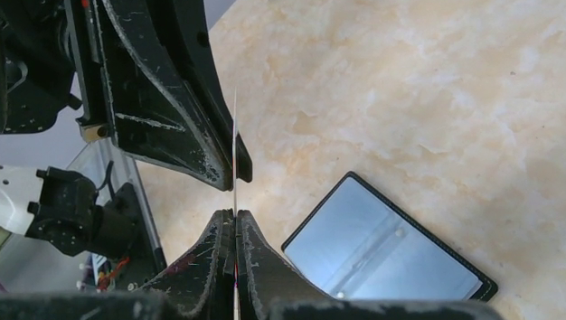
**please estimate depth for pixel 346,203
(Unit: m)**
0.367 metres

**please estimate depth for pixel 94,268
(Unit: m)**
0.552 metres

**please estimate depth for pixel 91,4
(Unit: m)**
0.187 metres

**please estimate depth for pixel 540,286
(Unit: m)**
0.270 metres

